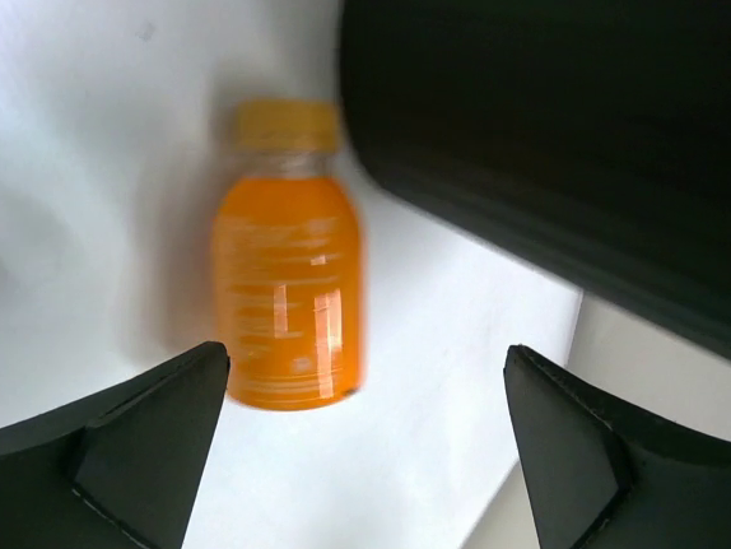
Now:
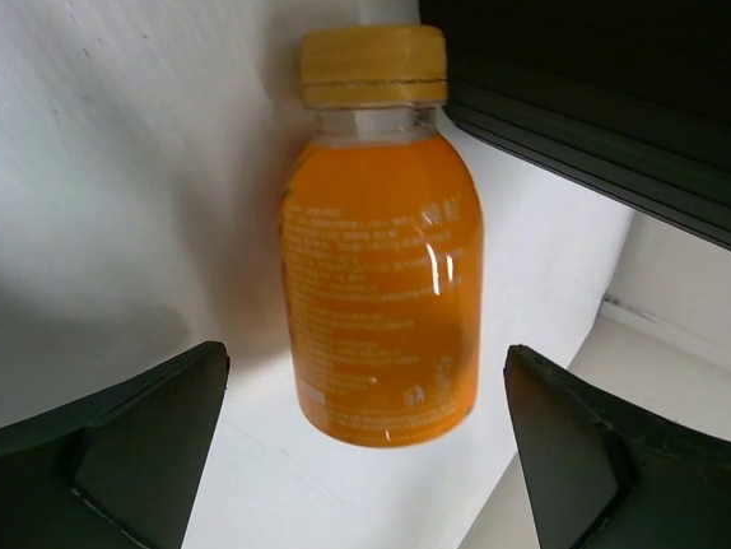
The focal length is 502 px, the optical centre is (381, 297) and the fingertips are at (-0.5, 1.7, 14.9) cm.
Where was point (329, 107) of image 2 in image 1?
[255, 153]
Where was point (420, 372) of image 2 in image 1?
[307, 345]
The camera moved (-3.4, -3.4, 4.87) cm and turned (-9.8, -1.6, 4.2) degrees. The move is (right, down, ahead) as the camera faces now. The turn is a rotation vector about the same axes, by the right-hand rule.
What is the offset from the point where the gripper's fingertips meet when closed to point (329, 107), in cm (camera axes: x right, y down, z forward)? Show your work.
In image 1: (255, 153)
Lens distortion: small
With the camera's turn undone = (255, 153) rotated by (9.8, 1.6, -4.2) degrees = (248, 66)
Parallax in x = 248 - 329 = -81 px
Pixels from centre = 248 - 381 = -133 px
Depth = (focal length * move right - pixels from centre * move ahead) / parallax = (502 * (-3.4) - (-133) * 4.87) / (-81) = (-1706.8 - (-647.71)) / (-81) = -1059.09 / (-81) = 13.1 cm
Right of the camera = (x - centre x) * depth / focal length = (329 - 381) * 13.1 / 502 = -1.4 cm
Down from the camera = (y - centre y) * depth / focal length = (107 - 297) * 13.1 / 502 = -5.0 cm
From the fingertips = (right, down, depth) - fingertips = (-1.4, -5.0, 13.1) - (-0.5, 1.7, 14.9) = (-0.9, -6.7, -1.8) cm
Would the fingertips close on that exact spot? no
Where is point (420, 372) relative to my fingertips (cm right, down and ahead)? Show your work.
In image 1: (307, 345)
Lens distortion: small
With the camera's turn undone = (307, 345) rotated by (9.8, 1.6, -4.2) degrees = (322, 264)
Parallax in y = 264 - 372 = -108 px
Pixels from centre = 264 - 297 = -33 px
Depth = (focal length * move down - pixels from centre * move ahead) / parallax = (502 * (-3.4) - (-33) * 4.87) / (-108) = (-1706.8 - (-160.71)) / (-108) = -1546.09 / (-108) = 14.3 cm
Right of the camera = (x - centre x) * depth / focal length = (420 - 381) * 14.3 / 502 = 1.1 cm
Down from the camera = (y - centre y) * depth / focal length = (372 - 297) * 14.3 / 502 = 2.1 cm
From the fingertips = (right, down, depth) - fingertips = (1.1, 2.1, 14.3) - (-0.5, 1.7, 14.9) = (1.6, 0.4, -0.6) cm
Would the fingertips close on that exact spot? yes
